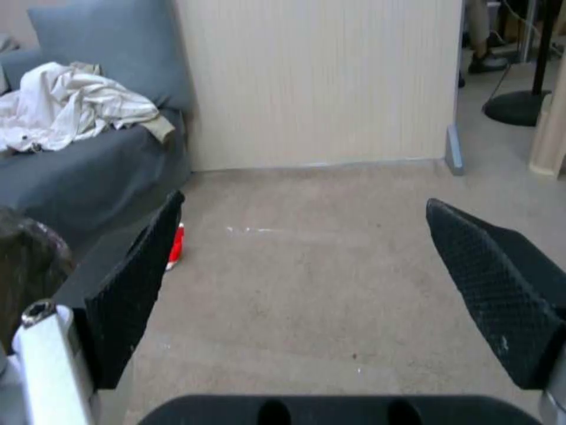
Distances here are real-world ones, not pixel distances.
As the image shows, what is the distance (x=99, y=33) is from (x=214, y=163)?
0.62 m

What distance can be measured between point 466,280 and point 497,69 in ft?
9.17

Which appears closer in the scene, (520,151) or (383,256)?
(383,256)

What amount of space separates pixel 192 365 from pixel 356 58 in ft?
3.35

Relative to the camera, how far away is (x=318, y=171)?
1.30 metres

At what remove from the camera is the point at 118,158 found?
3.280 ft

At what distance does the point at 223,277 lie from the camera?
2.786 ft

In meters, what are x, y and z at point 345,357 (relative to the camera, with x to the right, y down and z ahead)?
(0.126, 0.222, 0.590)

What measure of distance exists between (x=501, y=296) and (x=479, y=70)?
277.0 cm

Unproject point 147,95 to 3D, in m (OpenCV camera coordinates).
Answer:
(-0.588, -0.379, 1.221)

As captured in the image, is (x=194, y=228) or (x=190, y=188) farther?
(x=190, y=188)

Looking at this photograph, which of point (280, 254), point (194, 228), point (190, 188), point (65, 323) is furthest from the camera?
point (190, 188)

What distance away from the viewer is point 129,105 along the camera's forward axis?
3.704ft

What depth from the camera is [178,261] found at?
0.94m

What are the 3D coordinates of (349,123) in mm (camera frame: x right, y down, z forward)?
(287, -297, 1252)

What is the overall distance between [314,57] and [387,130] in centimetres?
38.9

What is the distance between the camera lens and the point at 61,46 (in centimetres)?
122.3

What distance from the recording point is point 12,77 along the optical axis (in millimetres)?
1379

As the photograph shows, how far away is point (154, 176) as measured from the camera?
1.15m

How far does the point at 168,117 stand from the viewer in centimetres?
125.8

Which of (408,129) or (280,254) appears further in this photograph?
(408,129)

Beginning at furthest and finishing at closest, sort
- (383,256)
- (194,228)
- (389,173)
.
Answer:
(389,173), (194,228), (383,256)

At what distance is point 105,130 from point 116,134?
3.03 inches
